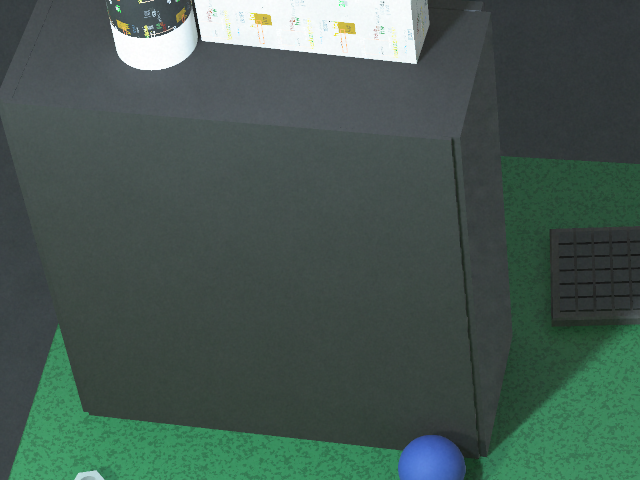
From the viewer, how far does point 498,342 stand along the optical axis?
2448 millimetres

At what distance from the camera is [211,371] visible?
2.428 meters

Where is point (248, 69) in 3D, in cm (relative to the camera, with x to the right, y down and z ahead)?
(-6.5, -15.4, 218.9)

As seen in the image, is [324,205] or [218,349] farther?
[218,349]

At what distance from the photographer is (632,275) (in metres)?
2.562

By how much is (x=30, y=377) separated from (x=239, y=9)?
1.418 m

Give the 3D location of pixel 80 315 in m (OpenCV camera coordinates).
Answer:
(-0.238, 0.075, 2.406)

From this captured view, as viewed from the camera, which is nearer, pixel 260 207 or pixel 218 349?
pixel 260 207

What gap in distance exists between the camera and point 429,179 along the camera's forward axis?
214.6 cm

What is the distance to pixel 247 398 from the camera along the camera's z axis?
244.9 cm

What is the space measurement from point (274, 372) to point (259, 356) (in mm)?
26

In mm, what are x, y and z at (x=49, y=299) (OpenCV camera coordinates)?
(-401, 88, 3589)

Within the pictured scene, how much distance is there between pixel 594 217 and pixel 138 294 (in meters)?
0.561

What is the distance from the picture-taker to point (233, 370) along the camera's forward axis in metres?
2.419

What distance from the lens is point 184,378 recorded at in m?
2.447

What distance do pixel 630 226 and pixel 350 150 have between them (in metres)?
0.568

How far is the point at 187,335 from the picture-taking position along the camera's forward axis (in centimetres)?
239.3

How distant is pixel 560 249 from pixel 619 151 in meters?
1.104

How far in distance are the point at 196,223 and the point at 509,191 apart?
1.757 feet

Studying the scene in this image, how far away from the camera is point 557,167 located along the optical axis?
106.36 inches
